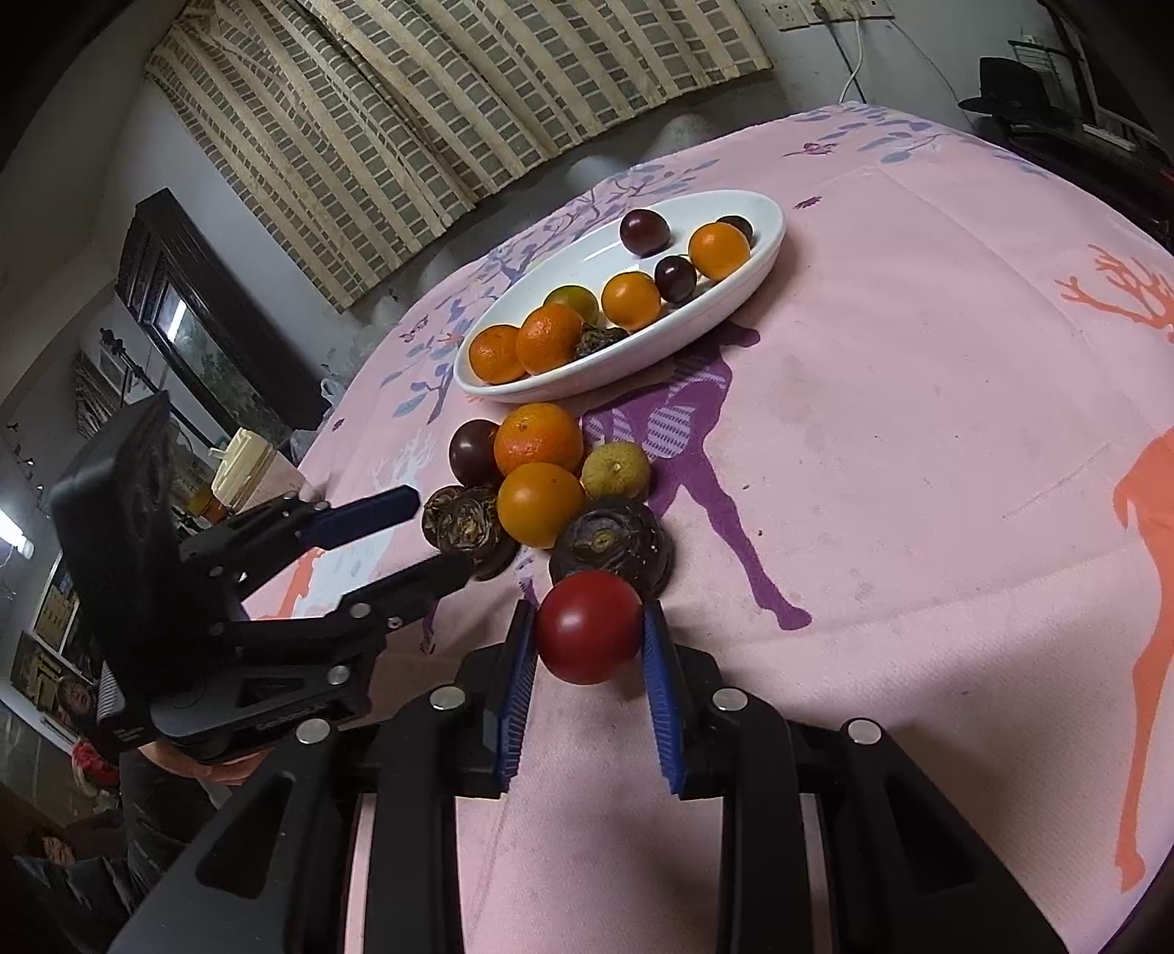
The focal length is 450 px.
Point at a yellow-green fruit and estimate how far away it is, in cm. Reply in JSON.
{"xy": [613, 468], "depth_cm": 17.5}
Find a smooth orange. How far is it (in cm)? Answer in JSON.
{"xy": [536, 432], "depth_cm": 20.4}
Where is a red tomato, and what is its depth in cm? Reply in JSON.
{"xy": [588, 627], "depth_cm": 11.1}
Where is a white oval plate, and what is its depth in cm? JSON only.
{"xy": [596, 256], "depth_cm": 36.9}
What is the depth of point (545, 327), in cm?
23.9
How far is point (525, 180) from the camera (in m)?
0.955
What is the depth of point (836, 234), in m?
0.220
